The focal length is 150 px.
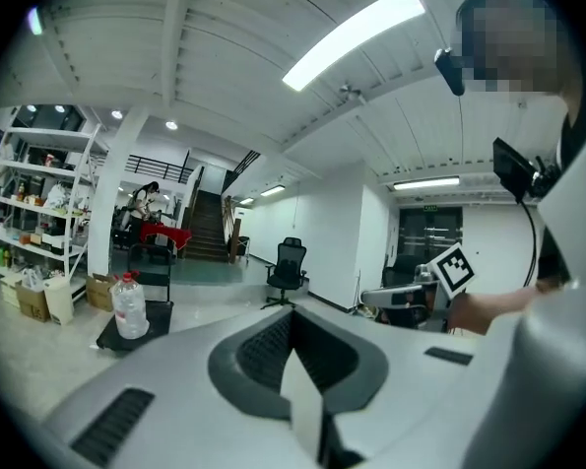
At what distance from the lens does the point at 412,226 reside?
3.82 metres

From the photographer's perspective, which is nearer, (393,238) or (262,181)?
(393,238)

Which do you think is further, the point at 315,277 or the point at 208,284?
the point at 315,277

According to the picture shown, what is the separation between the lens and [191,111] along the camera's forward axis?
5.143ft

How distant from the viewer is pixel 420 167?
2.21 metres

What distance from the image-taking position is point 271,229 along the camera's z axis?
494.3 centimetres

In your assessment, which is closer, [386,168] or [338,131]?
[338,131]

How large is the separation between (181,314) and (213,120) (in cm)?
280.4

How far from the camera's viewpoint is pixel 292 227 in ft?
13.33

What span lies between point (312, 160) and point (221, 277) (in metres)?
2.95

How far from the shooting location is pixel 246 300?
7.812 ft

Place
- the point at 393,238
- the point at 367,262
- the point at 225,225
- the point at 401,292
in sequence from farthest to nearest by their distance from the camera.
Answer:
the point at 225,225
the point at 393,238
the point at 367,262
the point at 401,292

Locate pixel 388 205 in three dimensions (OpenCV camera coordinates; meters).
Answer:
(2.505, -0.764, 3.456)

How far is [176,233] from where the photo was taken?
2418 millimetres

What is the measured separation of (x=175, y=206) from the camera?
15.084 feet

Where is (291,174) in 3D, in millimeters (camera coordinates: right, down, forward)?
(-54, -1584, 3768)

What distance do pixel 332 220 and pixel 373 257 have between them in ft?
4.01

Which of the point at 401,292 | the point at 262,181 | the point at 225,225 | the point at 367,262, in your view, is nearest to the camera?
the point at 401,292

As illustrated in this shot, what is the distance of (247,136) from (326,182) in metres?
1.94

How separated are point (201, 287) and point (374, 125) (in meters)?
3.44

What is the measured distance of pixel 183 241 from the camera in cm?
255.7

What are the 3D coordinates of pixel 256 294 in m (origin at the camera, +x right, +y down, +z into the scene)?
(-0.646, 1.059, 2.488)

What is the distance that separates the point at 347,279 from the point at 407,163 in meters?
2.48
